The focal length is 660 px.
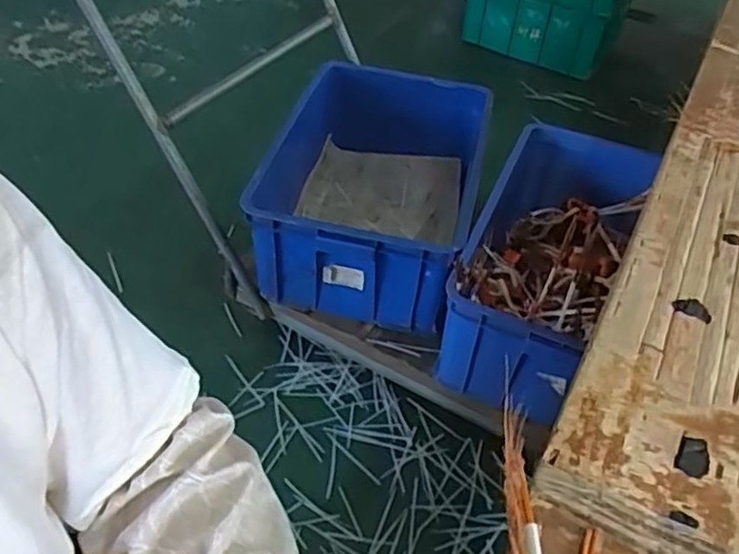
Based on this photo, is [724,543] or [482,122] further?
[482,122]

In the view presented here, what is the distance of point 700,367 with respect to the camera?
541 millimetres

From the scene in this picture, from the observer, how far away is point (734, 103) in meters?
0.863

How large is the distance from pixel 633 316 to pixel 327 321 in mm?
826

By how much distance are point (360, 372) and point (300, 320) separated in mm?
177

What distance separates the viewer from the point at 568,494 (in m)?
0.449

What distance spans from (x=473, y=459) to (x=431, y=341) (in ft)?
0.804

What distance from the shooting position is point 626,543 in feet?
1.411

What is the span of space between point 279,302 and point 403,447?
0.384 m

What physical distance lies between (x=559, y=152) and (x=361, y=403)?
711 millimetres

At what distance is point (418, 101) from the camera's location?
5.330ft

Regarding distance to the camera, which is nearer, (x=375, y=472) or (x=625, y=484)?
(x=625, y=484)

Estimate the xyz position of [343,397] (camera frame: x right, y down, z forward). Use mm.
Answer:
(-54, 252, 1380)

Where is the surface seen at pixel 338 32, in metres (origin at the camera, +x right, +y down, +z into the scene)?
(-0.077, -0.609, 1.628)

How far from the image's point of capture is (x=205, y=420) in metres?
0.401

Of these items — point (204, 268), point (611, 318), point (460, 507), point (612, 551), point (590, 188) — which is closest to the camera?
point (612, 551)

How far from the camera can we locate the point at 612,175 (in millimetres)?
1425

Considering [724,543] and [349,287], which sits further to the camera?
[349,287]

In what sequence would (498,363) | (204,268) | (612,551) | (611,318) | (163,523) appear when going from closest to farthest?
(163,523), (612,551), (611,318), (498,363), (204,268)

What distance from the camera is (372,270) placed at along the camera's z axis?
4.013 ft

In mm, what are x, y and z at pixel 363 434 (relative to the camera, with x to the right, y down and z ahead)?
(-12, 317, 1321)

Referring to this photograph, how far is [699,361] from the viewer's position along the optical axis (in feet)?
1.794

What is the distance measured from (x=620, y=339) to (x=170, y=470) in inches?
14.73
